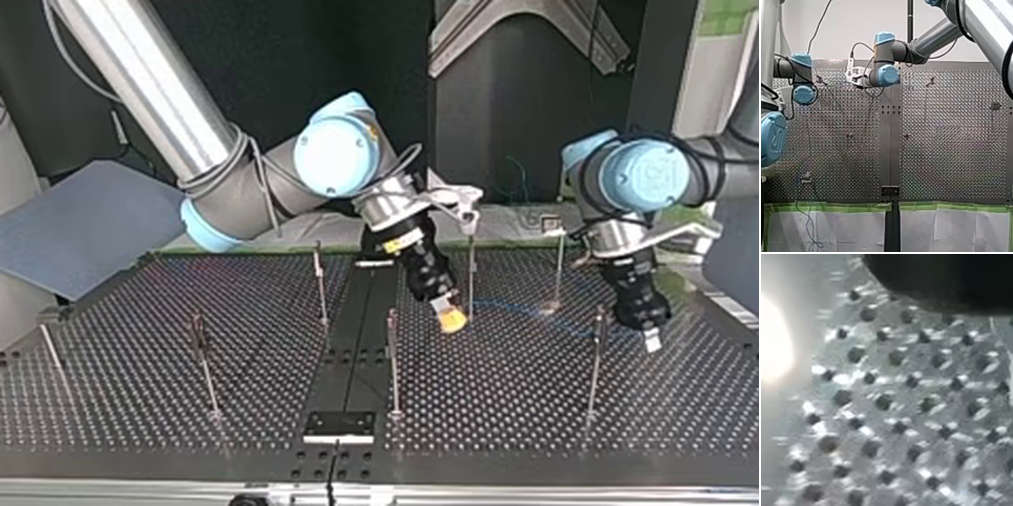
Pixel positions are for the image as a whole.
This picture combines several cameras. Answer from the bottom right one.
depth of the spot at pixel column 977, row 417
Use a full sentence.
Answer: The depth at the spot at pixel column 977, row 417 is 9.4 inches.
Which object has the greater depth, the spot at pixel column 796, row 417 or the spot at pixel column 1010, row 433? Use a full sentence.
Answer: Between the spot at pixel column 796, row 417 and the spot at pixel column 1010, row 433, the object deeper in the scene is the spot at pixel column 796, row 417.
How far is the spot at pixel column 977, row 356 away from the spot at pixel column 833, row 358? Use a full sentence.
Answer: The segment joining the spot at pixel column 977, row 356 and the spot at pixel column 833, row 358 has a length of 2.6 inches.
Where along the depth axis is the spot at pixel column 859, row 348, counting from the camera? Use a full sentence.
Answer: Measured from the camera, the spot at pixel column 859, row 348 is 10.8 inches away.
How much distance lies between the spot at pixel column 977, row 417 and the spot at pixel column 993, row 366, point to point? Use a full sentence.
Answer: The real-world distance between the spot at pixel column 977, row 417 and the spot at pixel column 993, row 366 is approximately 0.9 inches.
